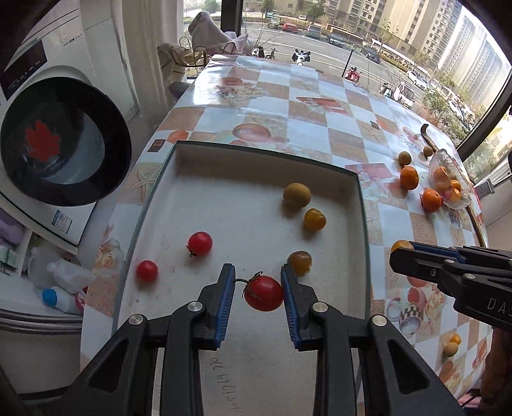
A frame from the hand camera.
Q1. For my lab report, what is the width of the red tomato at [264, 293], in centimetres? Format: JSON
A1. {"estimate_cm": 2.4}

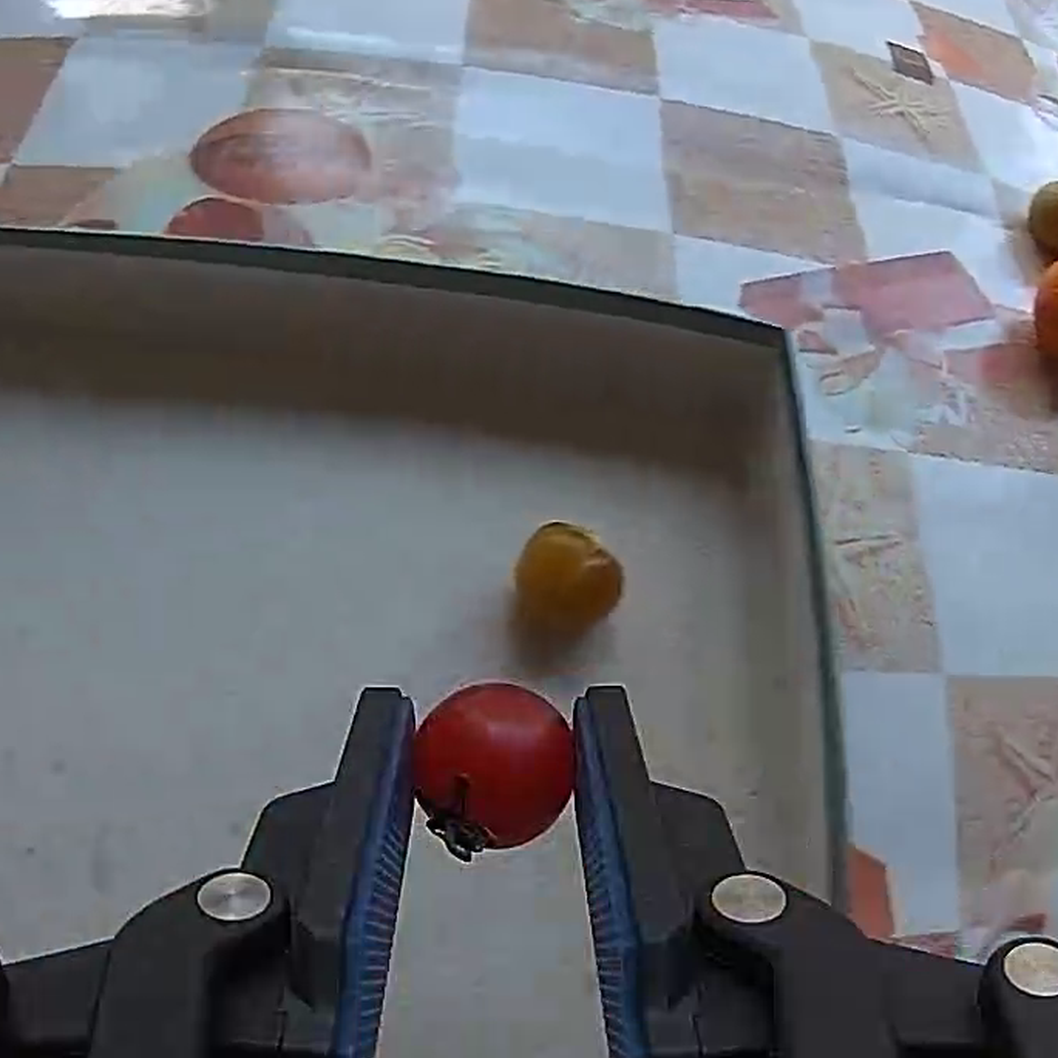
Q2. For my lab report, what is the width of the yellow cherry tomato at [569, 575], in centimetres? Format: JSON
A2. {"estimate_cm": 2.4}

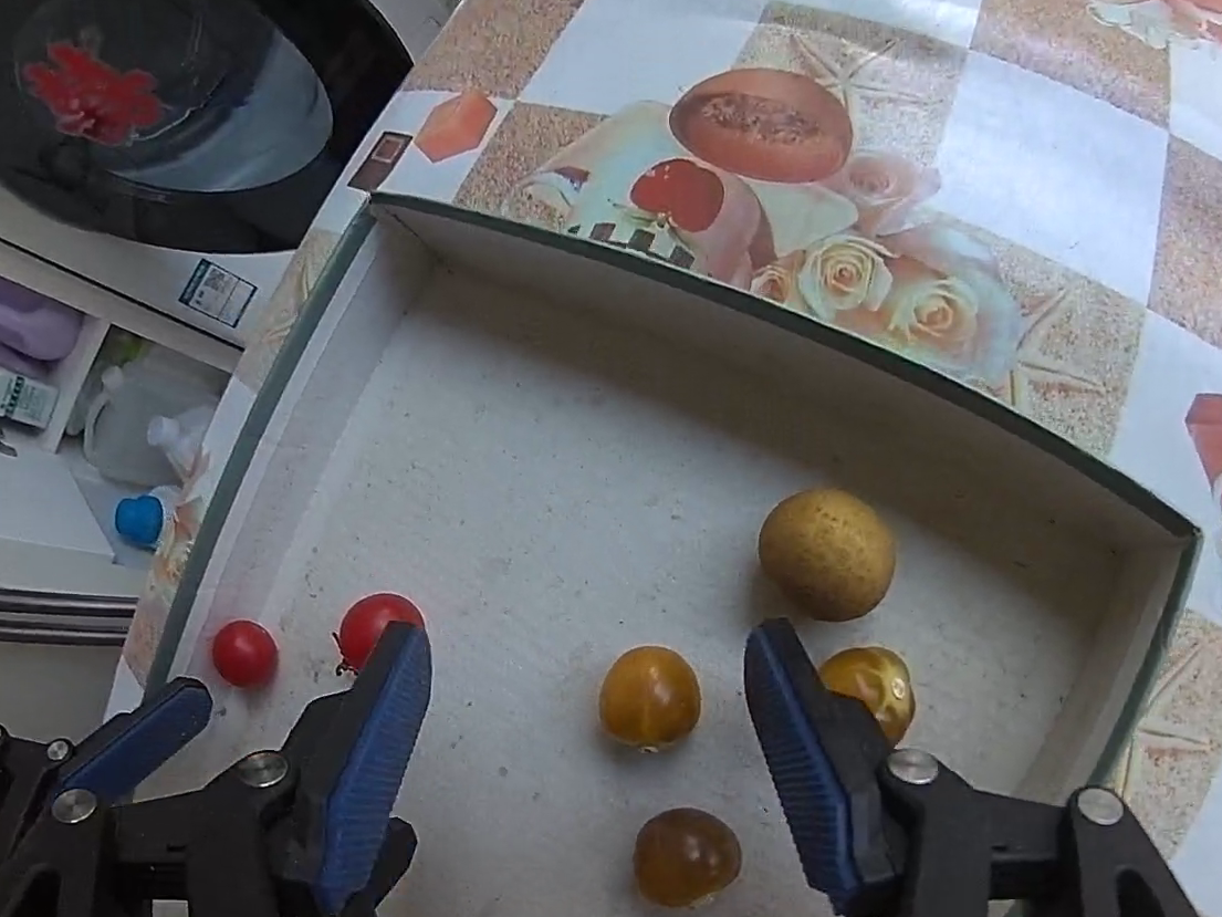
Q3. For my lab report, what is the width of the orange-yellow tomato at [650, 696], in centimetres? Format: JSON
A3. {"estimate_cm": 2.1}

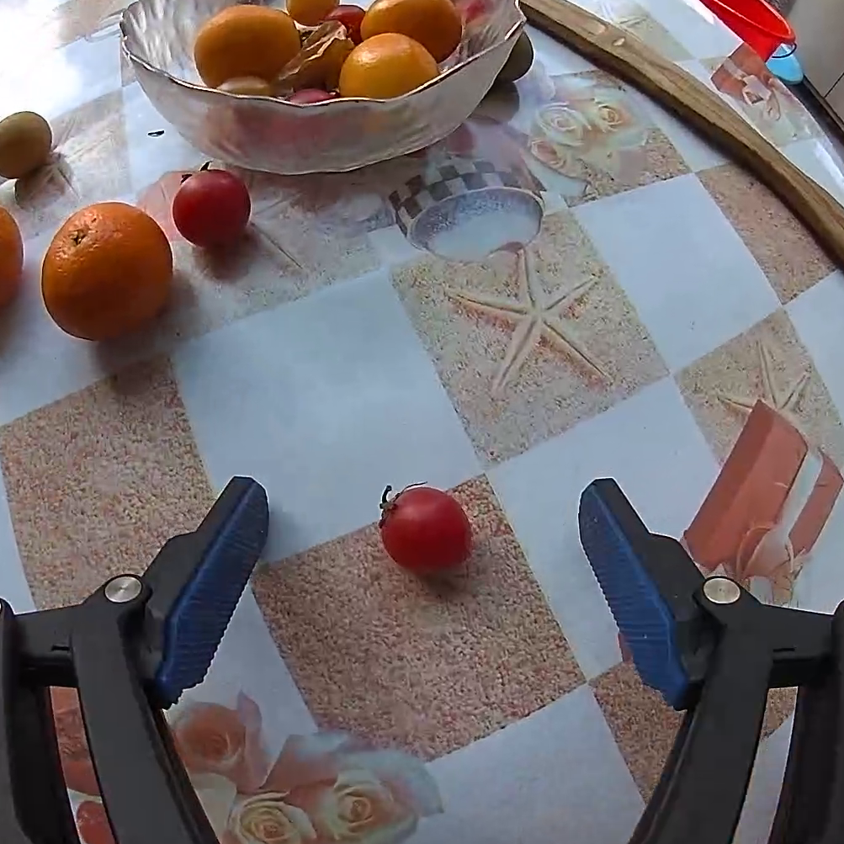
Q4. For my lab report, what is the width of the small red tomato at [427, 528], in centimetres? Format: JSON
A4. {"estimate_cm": 2.0}

